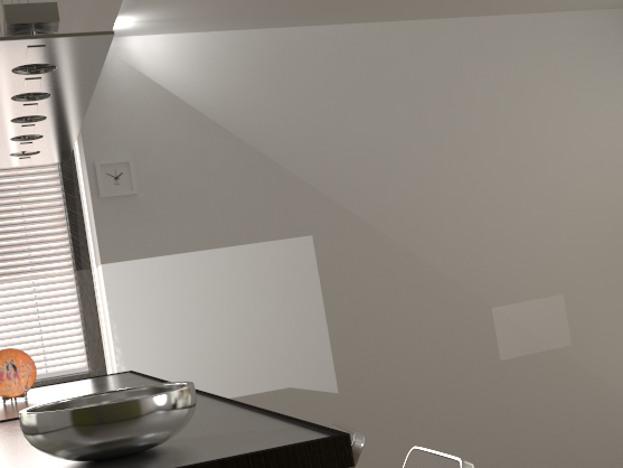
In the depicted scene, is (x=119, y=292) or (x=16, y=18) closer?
(x=16, y=18)

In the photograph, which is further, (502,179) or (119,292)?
(502,179)

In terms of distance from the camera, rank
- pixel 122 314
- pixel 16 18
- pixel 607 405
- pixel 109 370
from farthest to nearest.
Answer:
1. pixel 607 405
2. pixel 109 370
3. pixel 122 314
4. pixel 16 18

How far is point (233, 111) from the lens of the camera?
5166mm

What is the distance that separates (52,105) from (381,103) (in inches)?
112

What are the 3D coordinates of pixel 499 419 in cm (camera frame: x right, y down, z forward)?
(105, 103, 544)

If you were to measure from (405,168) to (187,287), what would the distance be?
1359 millimetres

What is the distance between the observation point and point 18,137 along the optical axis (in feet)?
11.1

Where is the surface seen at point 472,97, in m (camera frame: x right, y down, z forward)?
(0.90, -0.76, 5.58)

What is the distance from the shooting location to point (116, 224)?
4939 mm

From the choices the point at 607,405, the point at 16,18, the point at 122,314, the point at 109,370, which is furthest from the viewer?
the point at 607,405

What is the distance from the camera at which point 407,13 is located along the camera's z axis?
5.37 metres

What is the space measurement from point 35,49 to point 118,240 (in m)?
2.75

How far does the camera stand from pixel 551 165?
5.69 metres

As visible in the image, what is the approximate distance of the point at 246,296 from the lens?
509 cm

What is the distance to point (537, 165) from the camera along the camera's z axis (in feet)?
18.6

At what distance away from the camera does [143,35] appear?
5.07 metres

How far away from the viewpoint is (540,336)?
5.57 m

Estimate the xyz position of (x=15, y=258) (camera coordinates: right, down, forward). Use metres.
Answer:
(-1.50, 0.12, 5.08)

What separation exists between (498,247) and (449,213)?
353 mm

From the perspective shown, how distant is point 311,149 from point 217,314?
3.29 feet

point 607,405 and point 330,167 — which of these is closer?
point 330,167

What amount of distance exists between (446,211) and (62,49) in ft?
11.4
